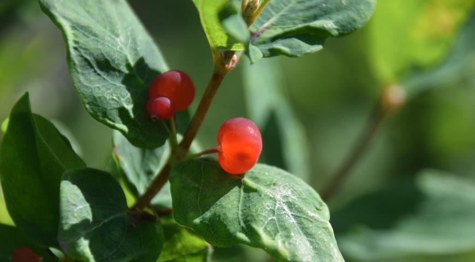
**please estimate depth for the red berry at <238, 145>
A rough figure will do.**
Approx. 5in.

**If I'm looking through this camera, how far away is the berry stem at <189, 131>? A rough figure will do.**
Approx. 5in.

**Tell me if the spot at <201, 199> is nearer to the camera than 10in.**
Yes.

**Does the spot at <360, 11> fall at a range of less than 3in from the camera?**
No.

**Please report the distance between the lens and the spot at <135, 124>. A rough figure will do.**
Approx. 5in.

